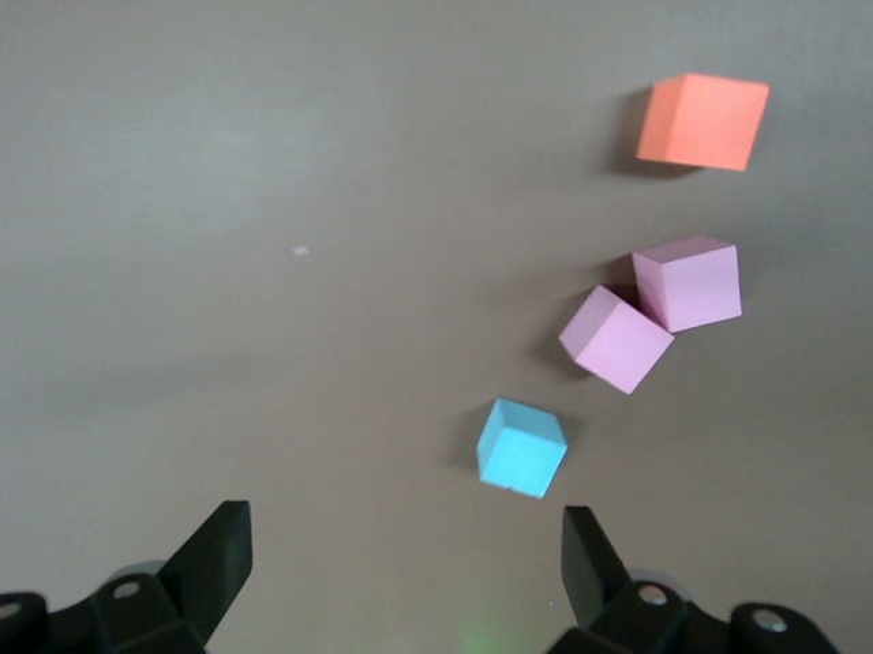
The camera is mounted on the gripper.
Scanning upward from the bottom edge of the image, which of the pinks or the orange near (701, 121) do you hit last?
the orange
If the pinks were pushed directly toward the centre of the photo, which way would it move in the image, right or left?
left
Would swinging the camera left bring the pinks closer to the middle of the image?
no
